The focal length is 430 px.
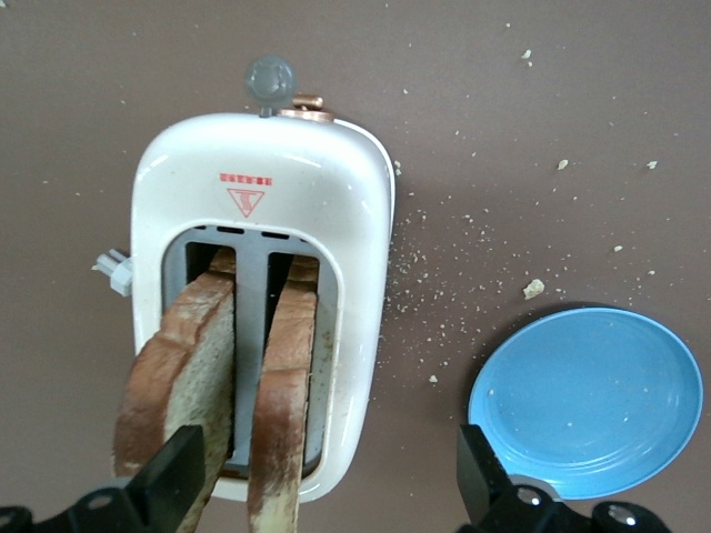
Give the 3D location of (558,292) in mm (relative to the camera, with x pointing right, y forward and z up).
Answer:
(172, 371, -18)

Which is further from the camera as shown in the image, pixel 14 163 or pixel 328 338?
pixel 14 163

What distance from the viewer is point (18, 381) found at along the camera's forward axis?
43.7 cm

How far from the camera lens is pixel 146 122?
0.35m

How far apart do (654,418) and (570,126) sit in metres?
0.28

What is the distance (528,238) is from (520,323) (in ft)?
0.26

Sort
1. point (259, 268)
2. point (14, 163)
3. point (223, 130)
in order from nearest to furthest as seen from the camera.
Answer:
point (223, 130) < point (259, 268) < point (14, 163)

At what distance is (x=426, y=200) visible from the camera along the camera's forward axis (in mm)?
354

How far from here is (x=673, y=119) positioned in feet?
1.06

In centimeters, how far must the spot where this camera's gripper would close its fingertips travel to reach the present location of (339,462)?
9.5

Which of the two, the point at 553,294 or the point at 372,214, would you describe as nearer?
the point at 372,214

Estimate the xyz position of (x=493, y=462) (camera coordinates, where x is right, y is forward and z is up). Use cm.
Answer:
(3.8, 12.1, -5.4)

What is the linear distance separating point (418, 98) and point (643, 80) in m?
0.17

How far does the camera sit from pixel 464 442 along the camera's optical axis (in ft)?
0.45

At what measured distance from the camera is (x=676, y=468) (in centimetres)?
41.9

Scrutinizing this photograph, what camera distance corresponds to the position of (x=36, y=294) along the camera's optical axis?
40.4 centimetres

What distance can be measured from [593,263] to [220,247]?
30.1cm

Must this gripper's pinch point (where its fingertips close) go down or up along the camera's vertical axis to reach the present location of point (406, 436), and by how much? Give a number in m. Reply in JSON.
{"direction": "down", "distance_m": 0.103}

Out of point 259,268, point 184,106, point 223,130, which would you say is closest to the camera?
point 223,130

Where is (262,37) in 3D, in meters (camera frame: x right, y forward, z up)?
(-0.073, 0.323, 0.177)

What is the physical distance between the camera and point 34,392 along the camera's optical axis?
44.0cm

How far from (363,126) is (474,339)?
209 mm

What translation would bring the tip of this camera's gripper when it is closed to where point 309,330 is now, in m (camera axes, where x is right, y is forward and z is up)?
(-0.011, 0.023, 0.037)

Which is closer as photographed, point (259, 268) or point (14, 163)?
point (259, 268)

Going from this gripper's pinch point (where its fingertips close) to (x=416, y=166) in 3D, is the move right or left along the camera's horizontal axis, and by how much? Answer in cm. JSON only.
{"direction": "right", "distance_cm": 5.6}

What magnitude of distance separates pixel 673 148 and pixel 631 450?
0.900 ft

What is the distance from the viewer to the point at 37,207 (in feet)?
1.23
